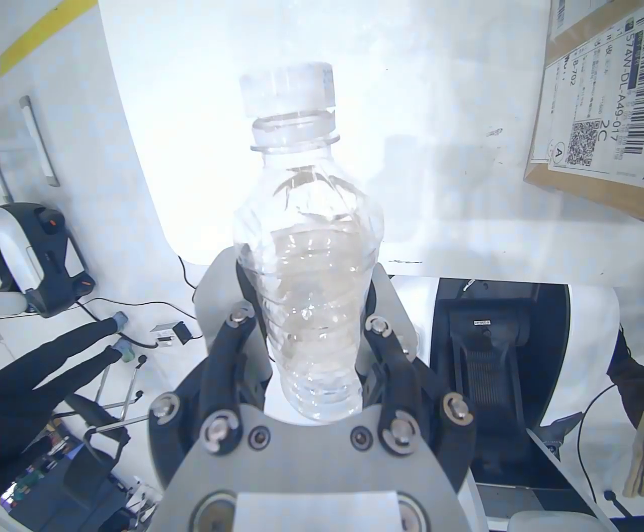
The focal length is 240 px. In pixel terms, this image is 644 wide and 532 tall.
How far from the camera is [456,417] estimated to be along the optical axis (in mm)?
68

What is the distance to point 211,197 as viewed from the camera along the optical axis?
12.68 inches

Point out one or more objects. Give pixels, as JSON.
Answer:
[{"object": "box", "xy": [593, 101]}, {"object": "clear plastic water bottle", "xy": [307, 243]}]

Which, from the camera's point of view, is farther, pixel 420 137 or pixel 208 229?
pixel 208 229

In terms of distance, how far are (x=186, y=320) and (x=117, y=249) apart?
21.84 inches

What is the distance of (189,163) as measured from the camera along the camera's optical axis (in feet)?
1.015

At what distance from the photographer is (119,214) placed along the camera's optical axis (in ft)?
3.967

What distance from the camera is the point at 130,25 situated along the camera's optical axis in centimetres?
25.4

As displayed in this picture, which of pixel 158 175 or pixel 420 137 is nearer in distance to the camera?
pixel 420 137

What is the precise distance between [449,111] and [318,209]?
209mm

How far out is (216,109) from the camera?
27.0cm

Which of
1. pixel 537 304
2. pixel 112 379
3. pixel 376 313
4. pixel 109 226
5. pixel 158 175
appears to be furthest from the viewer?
pixel 112 379

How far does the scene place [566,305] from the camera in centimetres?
50.3

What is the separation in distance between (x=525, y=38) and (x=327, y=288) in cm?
26.7

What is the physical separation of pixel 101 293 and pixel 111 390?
113.9 centimetres

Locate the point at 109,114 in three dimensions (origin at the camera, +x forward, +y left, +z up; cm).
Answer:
(99.2, 90.4, 68.5)

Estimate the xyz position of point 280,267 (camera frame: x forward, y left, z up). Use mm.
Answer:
(93, 12, 1)

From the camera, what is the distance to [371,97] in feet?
0.735
